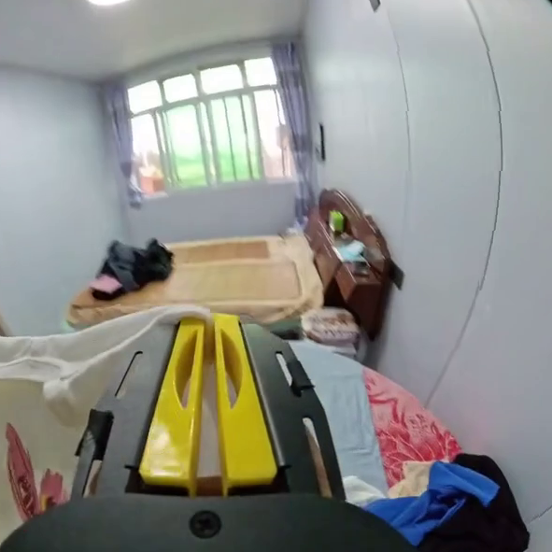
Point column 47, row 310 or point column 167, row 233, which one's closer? point column 47, row 310
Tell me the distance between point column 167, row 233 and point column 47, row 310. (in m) 3.36 meters
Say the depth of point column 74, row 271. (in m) 4.05 meters
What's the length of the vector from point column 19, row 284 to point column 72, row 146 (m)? 3.07 meters
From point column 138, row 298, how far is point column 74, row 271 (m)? 2.50 meters
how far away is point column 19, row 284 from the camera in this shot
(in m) 2.76 meters
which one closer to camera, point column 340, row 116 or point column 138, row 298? point column 138, row 298
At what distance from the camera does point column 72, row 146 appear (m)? 3.94 meters
